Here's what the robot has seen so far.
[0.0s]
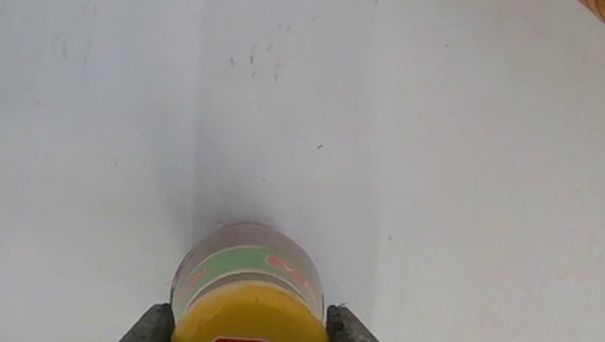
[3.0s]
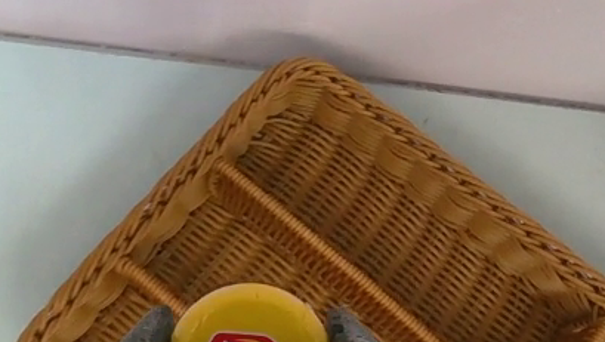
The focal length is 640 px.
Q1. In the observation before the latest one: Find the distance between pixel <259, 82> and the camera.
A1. 31.5 centimetres

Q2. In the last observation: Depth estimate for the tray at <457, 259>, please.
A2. 45.8 centimetres

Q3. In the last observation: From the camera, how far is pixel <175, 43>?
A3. 49.2 centimetres

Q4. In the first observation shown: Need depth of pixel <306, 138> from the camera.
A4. 31.5 centimetres

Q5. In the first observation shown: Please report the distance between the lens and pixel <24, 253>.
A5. 29.8 centimetres

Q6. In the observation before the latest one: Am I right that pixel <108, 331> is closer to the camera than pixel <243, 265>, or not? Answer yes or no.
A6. no

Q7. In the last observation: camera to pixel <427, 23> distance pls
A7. 44.9 centimetres

